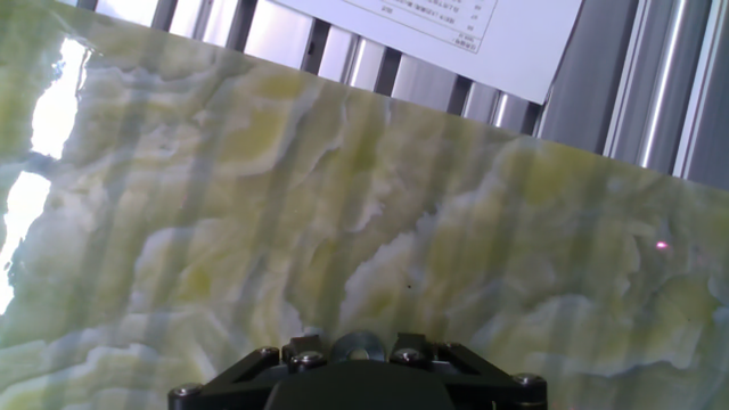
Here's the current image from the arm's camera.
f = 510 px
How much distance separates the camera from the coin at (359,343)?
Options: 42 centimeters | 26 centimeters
26 centimeters
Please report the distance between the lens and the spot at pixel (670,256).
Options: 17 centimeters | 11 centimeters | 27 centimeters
27 centimeters
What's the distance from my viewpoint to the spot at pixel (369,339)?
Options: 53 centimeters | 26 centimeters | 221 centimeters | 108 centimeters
26 centimeters
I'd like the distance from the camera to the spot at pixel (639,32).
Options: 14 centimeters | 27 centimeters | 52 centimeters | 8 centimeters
27 centimeters
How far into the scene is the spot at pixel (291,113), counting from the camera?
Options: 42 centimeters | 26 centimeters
26 centimeters
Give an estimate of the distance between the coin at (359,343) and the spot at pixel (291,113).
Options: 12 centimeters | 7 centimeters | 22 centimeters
12 centimeters
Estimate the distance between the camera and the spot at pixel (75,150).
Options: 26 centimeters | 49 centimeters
26 centimeters
